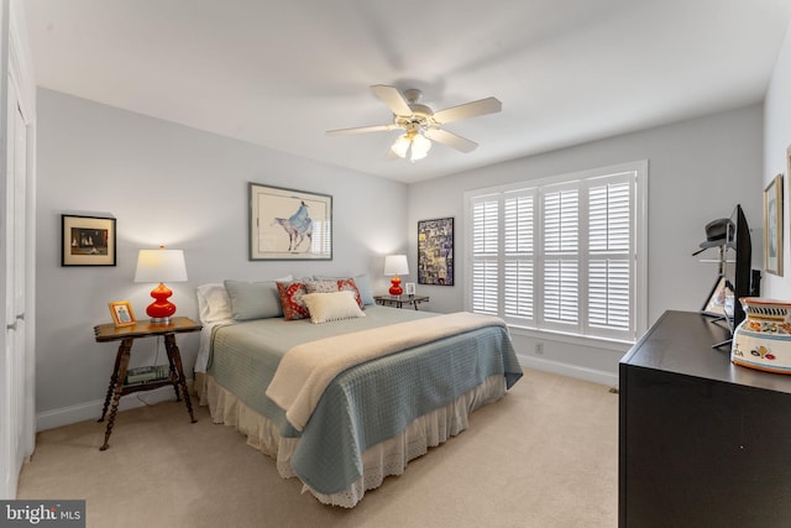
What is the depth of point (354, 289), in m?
3.60
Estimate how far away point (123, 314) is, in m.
2.62
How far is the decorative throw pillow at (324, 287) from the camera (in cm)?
337.1
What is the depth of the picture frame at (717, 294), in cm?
188.4
